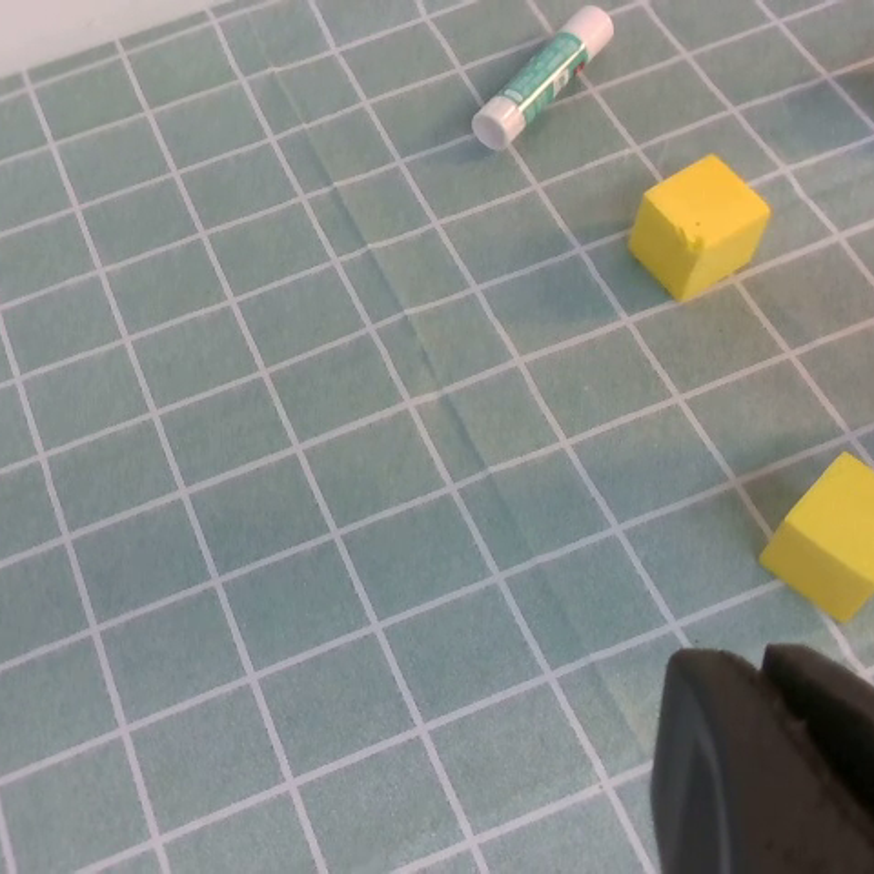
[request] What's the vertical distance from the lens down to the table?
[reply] About 15.1 inches.
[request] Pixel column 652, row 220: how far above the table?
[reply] About 1.1 inches.
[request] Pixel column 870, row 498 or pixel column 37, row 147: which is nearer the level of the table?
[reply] Pixel column 37, row 147.
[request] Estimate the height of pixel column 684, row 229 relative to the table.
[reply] About 1.4 inches.
